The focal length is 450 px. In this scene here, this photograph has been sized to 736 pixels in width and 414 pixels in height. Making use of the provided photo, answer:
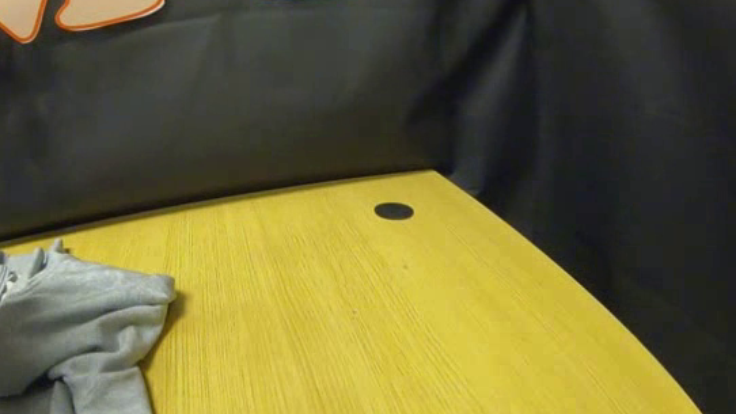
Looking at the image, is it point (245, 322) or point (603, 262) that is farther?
point (603, 262)

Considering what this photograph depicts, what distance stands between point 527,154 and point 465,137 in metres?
0.15

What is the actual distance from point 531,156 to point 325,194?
45.0cm

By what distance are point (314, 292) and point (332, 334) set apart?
7.6 centimetres

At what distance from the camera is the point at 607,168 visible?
2.478ft

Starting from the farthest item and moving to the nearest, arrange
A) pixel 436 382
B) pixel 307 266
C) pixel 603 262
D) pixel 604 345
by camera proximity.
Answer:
pixel 603 262
pixel 307 266
pixel 604 345
pixel 436 382

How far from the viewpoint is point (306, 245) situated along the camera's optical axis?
54.4 cm

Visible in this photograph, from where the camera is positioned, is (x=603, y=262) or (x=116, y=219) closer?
(x=116, y=219)

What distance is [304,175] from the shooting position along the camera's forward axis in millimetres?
712

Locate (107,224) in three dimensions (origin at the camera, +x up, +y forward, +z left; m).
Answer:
(-0.018, 0.602, 0.406)

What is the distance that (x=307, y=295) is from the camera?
1.455 ft

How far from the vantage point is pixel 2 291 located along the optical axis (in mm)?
412

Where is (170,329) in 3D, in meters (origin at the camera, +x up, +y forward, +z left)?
(-0.135, 0.382, 0.193)

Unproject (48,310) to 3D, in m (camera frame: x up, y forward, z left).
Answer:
(-0.103, 0.324, 0.303)

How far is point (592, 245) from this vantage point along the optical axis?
2.643 ft

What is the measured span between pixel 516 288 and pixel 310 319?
237mm

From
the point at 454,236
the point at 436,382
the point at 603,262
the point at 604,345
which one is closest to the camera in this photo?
the point at 436,382

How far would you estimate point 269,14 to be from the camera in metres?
0.59

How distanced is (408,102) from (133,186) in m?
0.47

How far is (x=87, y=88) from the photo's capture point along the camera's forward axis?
0.52m

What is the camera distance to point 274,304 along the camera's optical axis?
0.43m

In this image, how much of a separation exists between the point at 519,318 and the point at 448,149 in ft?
1.47

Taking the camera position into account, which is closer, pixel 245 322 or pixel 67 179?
pixel 245 322
